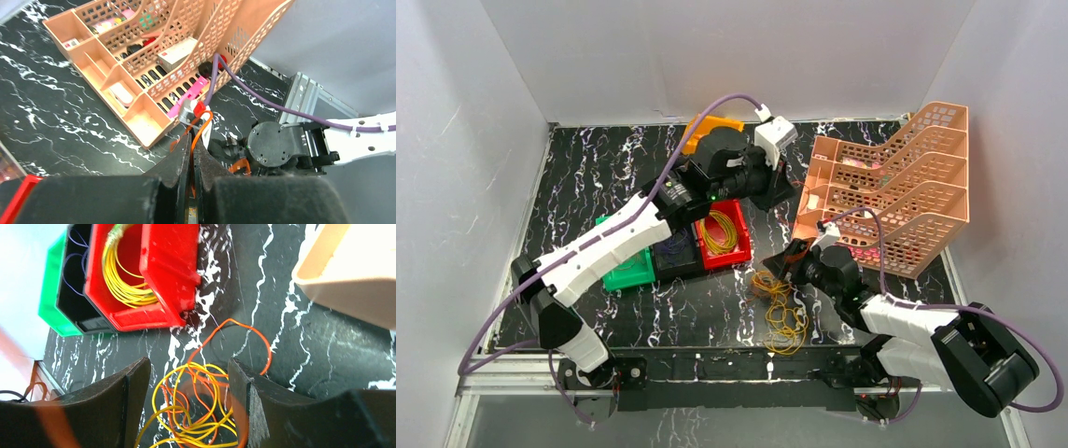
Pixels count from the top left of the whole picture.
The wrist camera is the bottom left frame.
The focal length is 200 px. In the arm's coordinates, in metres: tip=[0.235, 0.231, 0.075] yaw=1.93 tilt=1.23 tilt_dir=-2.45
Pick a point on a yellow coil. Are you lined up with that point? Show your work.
Yellow coil: at (116, 280)
Going straight down, the gripper lands at: (231, 366)
Gap right in the image ≈ -0.113 m
Gap up in the image ≈ 0.106 m
Image right, in the arm's axes = (cos(yaw), sin(yaw)) = (cos(1.93), sin(1.93)) = (-0.352, 0.936)
Image up, in the arm's axes = (-sin(yaw), cos(yaw)) = (-0.936, -0.352)
Move = gap right × image right + gap up × image up = -0.113 × (-0.352, 0.936) + 0.106 × (-0.936, -0.352) = (-0.059, -0.143) m
New position = tip + move = (0.235, 0.231) + (-0.059, -0.143) = (0.176, 0.088) m
Length of the move = √((-0.059)² + (-0.143)²) = 0.155 m
Lined up (within 0.02 m)? 0.155 ≥ 0.02, so no
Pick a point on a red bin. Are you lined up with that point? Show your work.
Red bin: at (170, 270)
Going straight down, the gripper lands at: (231, 366)
Gap right in the image ≈ -0.028 m
Gap up in the image ≈ 0.087 m
Image right, in the arm's axes = (cos(yaw), sin(yaw)) = (cos(1.93), sin(1.93)) = (-0.352, 0.936)
Image up, in the arm's axes = (-sin(yaw), cos(yaw)) = (-0.936, -0.352)
Move = gap right × image right + gap up × image up = -0.028 × (-0.352, 0.936) + 0.087 × (-0.936, -0.352) = (-0.072, -0.057) m
New position = tip + move = (0.235, 0.231) + (-0.072, -0.057) = (0.163, 0.174) m
Length of the move = √((-0.072)² + (-0.057)²) = 0.092 m
Lined up (within 0.02 m)? 0.092 ≥ 0.02, so no
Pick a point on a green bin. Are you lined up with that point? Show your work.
Green bin: at (49, 303)
Going straight down, the gripper lands at: (231, 366)
Gap right in the image ≈ -0.367 m
Gap up in the image ≈ 0.144 m
Image right, in the arm's axes = (cos(yaw), sin(yaw)) = (cos(1.93), sin(1.93)) = (-0.352, 0.936)
Image up, in the arm's axes = (-sin(yaw), cos(yaw)) = (-0.936, -0.352)
Move = gap right × image right + gap up × image up = -0.367 × (-0.352, 0.936) + 0.144 × (-0.936, -0.352) = (-0.006, -0.394) m
New position = tip + move = (0.235, 0.231) + (-0.006, -0.394) = (0.229, -0.163) m
Length of the move = √((-0.006)² + (-0.394)²) = 0.394 m
Lined up (within 0.02 m)? 0.394 ≥ 0.02, so no
